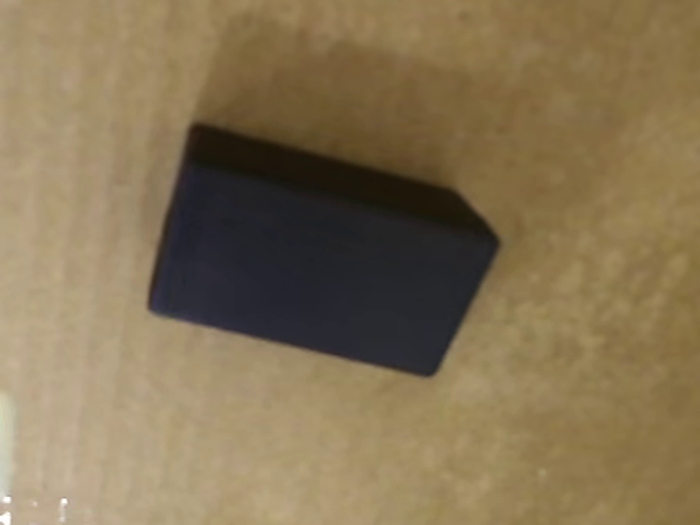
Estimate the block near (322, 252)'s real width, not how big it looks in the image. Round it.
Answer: 2cm wide.
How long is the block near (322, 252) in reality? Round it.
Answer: Estimated 3cm.
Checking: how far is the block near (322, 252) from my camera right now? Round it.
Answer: Somewhere near 14cm.
